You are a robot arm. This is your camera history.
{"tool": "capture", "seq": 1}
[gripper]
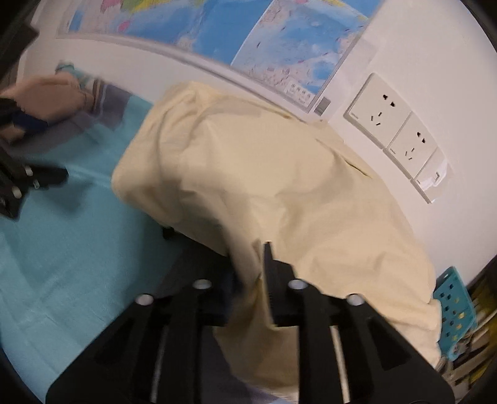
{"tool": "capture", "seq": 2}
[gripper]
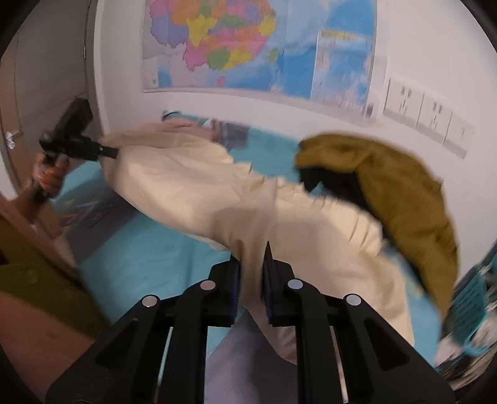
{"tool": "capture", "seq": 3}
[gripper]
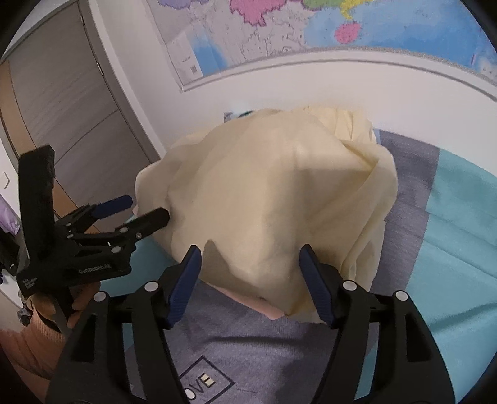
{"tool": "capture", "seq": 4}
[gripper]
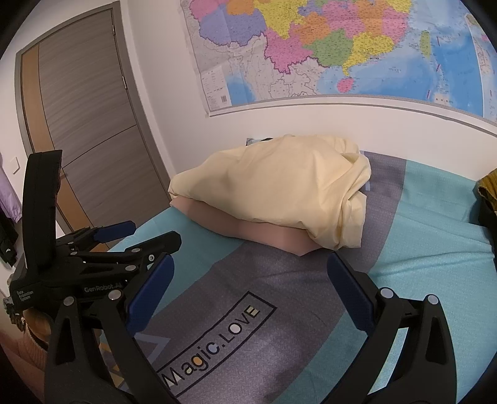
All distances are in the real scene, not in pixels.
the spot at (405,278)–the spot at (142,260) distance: 25.9 cm
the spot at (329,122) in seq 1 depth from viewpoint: 26.6 cm
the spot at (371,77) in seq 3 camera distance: 15.9 cm
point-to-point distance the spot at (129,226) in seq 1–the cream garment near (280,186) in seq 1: 12.8 cm
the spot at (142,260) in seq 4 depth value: 11.9 cm
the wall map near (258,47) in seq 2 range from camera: 39.1 cm
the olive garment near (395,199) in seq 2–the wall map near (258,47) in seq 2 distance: 49.0 cm
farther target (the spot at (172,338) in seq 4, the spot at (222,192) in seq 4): the spot at (222,192) in seq 4
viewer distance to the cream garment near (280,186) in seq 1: 15.3 cm
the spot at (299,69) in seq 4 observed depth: 33.1 cm
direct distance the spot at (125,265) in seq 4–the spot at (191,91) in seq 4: 80.7 cm
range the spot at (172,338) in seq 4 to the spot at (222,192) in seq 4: 20.5 cm
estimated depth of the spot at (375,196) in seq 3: 9.8 cm
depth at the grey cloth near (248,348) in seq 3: 12.9 cm
